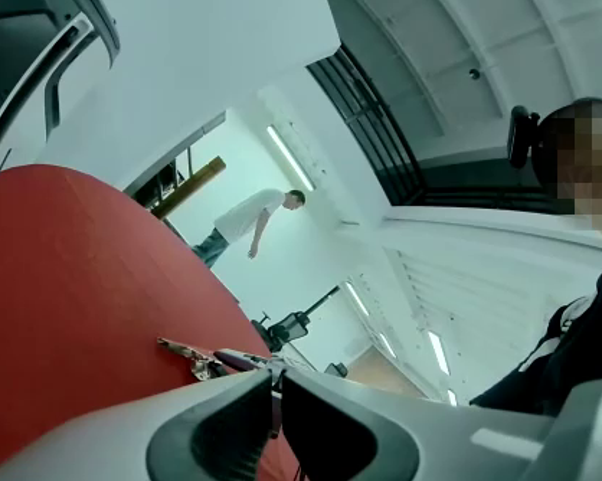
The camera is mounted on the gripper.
From the camera's point of view, which is nearer: the spot at (362, 264) or the spot at (216, 179)?
A: the spot at (362, 264)
B: the spot at (216, 179)
B
Distance of the spot at (415, 102) from the lens?
A: 14.9 feet
B: 27.7 feet
C: 51.7 feet
A
Between the spot at (437, 344) and the spot at (362, 264), what's the distance?
A: 3.1 feet
B: 6.7 feet
B
